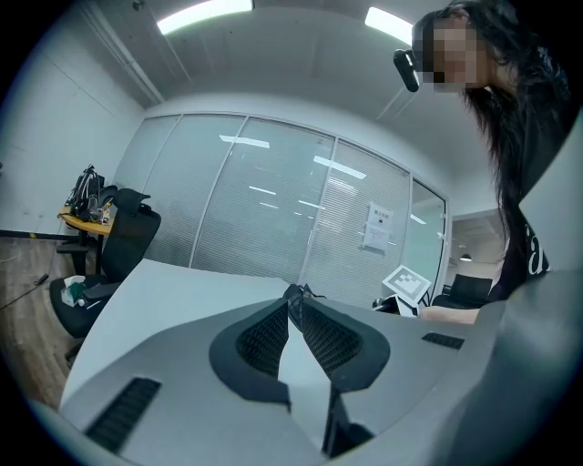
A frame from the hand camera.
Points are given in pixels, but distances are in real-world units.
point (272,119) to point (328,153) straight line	75cm
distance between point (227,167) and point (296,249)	107cm
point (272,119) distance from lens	129cm
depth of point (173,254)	114cm
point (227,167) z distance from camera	124cm
